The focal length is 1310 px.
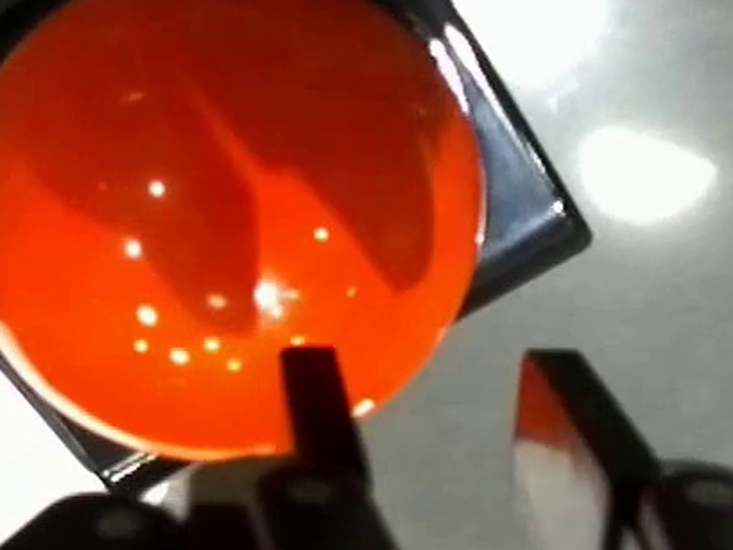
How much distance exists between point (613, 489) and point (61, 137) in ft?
0.328

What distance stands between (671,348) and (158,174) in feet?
0.626

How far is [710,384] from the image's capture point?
0.354 m

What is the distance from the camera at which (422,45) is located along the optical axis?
8.75 inches

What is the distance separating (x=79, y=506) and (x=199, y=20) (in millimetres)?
101

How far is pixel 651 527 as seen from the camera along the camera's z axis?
13.5 centimetres

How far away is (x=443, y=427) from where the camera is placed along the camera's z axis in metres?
0.352

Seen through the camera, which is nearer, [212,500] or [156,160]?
[212,500]

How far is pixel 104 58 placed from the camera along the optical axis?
0.198 metres

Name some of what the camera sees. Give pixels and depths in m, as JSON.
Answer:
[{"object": "orange button", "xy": [212, 178], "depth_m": 0.194}]

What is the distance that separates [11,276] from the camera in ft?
0.673

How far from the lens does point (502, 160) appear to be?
0.796 ft

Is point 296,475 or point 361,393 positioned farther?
point 361,393

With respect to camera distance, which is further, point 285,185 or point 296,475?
point 285,185

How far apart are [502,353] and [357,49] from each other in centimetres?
15.3

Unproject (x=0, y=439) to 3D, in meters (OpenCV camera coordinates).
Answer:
(-0.096, 0.044, 0.337)

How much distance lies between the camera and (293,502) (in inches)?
4.90

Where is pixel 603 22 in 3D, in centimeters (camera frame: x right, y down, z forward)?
(5.2, -5.7, 30.5)
